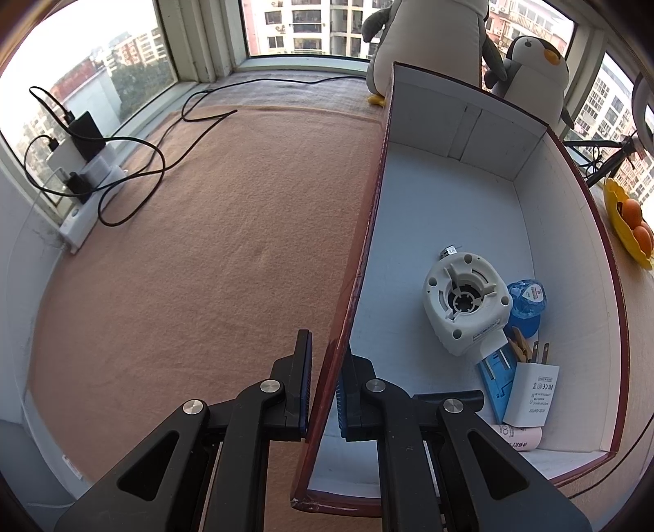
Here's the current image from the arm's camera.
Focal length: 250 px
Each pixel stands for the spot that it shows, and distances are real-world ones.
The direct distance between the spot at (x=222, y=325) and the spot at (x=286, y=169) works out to 16.3 centimetres.
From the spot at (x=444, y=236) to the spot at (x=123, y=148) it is 46.8 centimetres.
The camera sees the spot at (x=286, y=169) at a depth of 24.0 centimetres.
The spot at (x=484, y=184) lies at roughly 23.6 centimetres from the camera.
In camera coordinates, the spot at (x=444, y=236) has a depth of 20.3 centimetres.
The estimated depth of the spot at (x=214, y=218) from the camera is 21.4 centimetres.
